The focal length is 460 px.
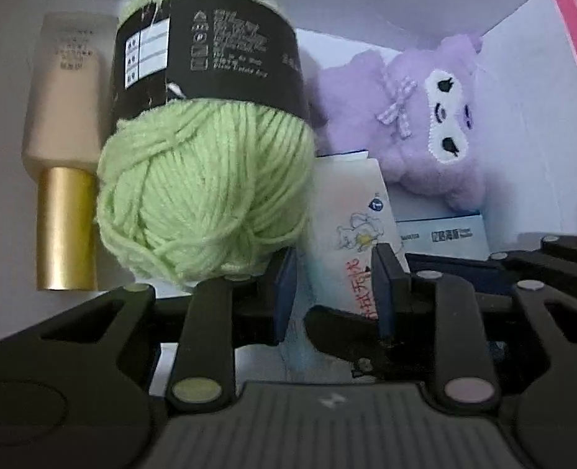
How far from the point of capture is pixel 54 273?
0.490 ft

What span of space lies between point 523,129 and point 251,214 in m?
0.167

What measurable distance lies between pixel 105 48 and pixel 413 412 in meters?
0.169

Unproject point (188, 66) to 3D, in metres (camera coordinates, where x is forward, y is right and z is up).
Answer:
(0.134, -0.032, 0.051)

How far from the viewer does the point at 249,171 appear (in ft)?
0.443

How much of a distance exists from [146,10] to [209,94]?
0.044 meters

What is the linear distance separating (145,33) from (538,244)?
202mm

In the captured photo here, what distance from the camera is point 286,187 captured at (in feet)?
0.478

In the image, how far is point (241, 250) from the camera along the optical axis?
144 millimetres

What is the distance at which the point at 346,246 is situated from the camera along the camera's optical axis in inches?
7.26

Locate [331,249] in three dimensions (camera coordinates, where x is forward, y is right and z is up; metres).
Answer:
(0.182, 0.017, -0.006)

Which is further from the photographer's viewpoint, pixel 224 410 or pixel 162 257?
pixel 162 257

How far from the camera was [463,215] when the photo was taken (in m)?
0.246

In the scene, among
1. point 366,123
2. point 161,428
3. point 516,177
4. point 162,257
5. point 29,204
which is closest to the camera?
point 161,428

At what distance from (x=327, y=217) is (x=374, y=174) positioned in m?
0.032

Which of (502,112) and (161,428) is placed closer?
(161,428)

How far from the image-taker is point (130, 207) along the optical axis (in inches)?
5.43

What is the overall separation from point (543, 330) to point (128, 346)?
0.244 feet

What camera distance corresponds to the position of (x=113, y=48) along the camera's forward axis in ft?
0.546

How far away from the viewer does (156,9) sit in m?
0.140

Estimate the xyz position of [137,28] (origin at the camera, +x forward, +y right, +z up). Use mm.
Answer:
(143, -54, 68)

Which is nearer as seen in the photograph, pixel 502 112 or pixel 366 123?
pixel 366 123

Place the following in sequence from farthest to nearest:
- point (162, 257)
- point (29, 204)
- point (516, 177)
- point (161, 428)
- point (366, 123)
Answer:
point (516, 177) > point (366, 123) > point (29, 204) > point (162, 257) > point (161, 428)
